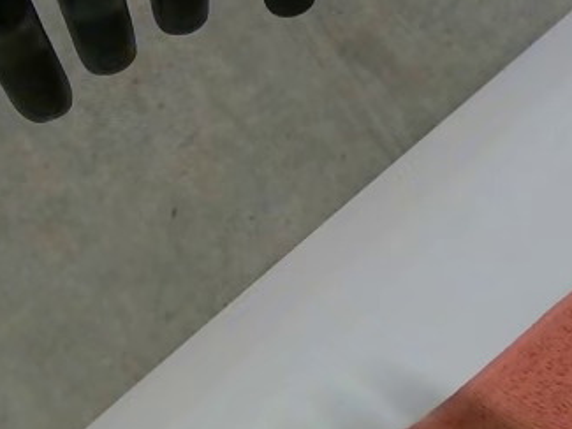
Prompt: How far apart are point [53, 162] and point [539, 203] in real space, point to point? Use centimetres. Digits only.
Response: 42.1

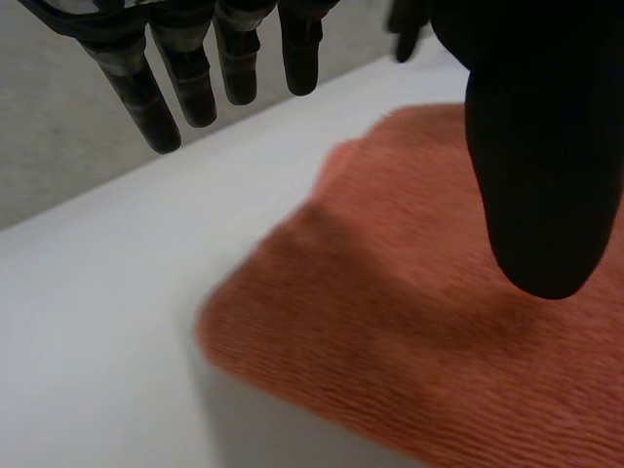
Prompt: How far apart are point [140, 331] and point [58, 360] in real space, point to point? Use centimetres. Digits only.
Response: 5.8

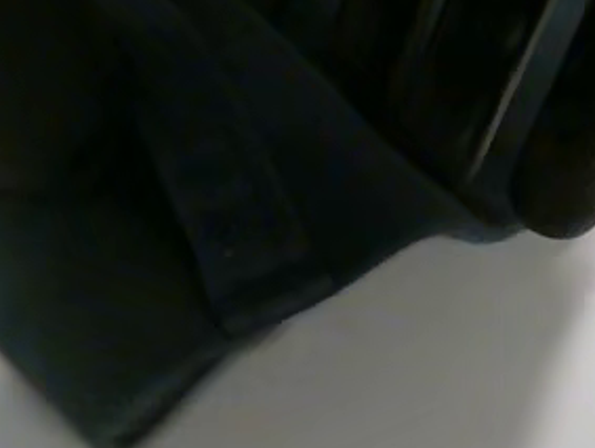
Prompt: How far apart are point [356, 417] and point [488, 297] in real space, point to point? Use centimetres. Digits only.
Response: 4.2

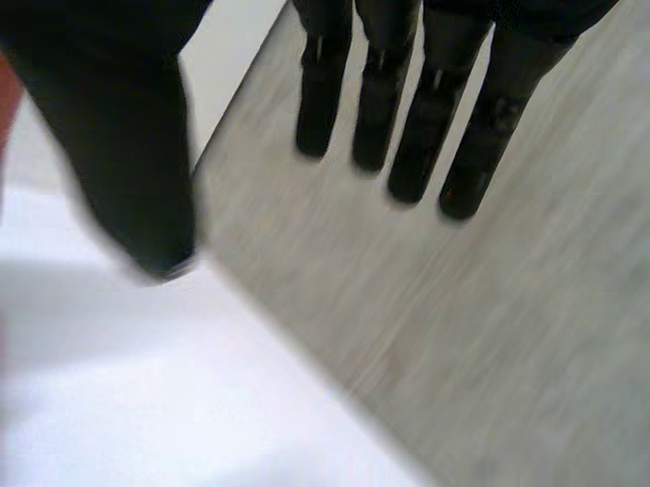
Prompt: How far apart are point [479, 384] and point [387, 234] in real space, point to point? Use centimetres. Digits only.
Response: 25.9

